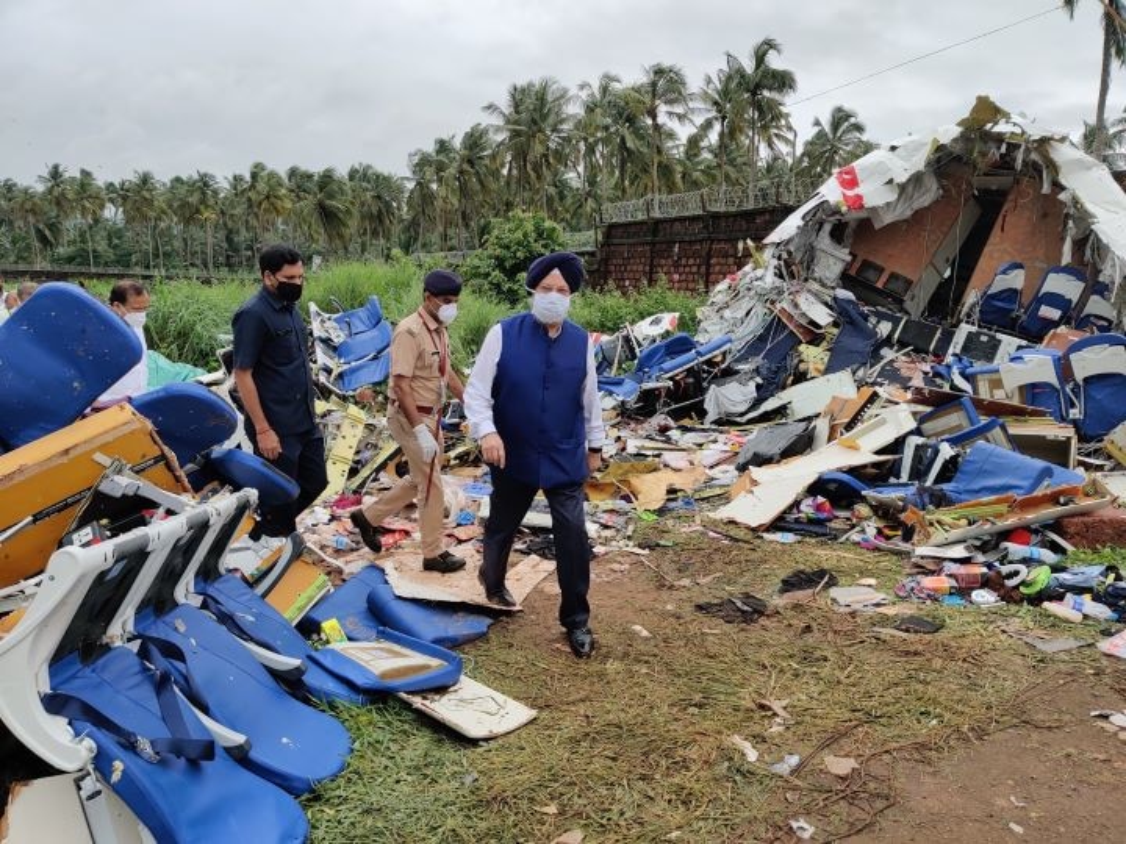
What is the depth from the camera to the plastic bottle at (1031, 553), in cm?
456.2
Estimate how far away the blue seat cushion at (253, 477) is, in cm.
310.5
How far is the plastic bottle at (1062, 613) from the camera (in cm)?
393.0
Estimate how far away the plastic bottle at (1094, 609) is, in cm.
394.3
